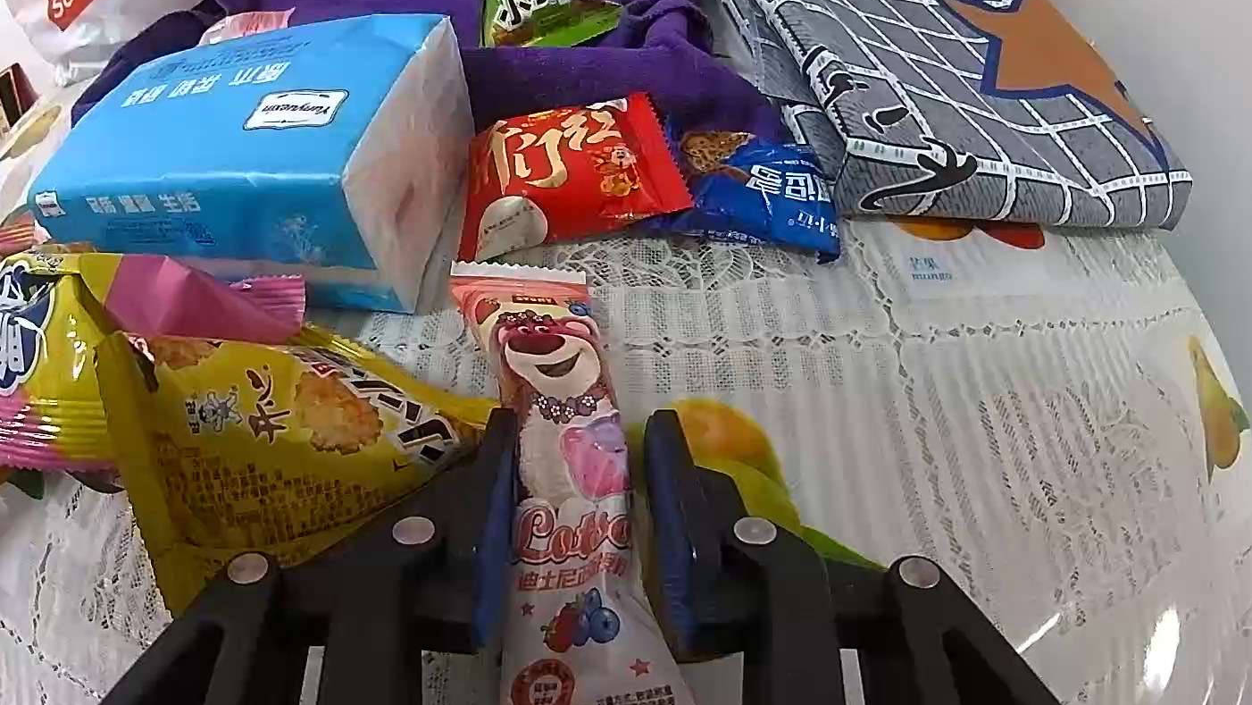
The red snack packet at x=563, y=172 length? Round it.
6 cm
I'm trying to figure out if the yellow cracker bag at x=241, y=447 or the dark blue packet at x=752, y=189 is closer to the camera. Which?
The yellow cracker bag
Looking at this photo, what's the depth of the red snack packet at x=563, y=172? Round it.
15 cm
